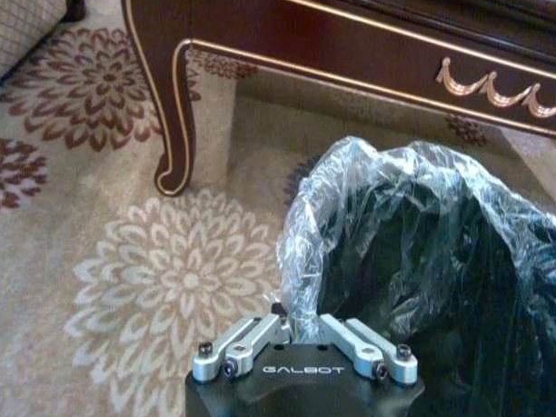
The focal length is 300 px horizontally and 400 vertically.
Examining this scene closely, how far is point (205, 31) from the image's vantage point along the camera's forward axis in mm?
548

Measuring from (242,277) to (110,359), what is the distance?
10.92 inches

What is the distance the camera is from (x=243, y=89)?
1.11 meters

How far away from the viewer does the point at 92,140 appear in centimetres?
80.4

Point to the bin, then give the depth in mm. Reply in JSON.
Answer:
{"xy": [421, 255], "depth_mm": 226}

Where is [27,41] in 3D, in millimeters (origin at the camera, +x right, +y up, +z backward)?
(-743, 372, -879)

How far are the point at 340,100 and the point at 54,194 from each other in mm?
1007

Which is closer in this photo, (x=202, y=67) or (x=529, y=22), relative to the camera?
(x=529, y=22)

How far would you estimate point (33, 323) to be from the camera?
20.84 inches

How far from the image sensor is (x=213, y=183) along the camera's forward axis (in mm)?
816

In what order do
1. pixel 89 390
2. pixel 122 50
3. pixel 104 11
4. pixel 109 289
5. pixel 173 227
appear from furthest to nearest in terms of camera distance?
pixel 104 11, pixel 122 50, pixel 173 227, pixel 109 289, pixel 89 390

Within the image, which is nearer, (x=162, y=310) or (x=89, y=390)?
(x=89, y=390)

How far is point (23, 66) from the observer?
0.90m

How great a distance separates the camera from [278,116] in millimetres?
1062

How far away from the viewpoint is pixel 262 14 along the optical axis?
535 millimetres

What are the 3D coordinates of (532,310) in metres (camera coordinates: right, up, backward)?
(0.179, -0.054, -0.205)

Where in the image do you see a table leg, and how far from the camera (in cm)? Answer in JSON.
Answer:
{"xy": [169, 111], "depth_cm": 63.0}

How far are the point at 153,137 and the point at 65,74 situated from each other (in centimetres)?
35.3

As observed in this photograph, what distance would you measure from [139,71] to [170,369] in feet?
2.64
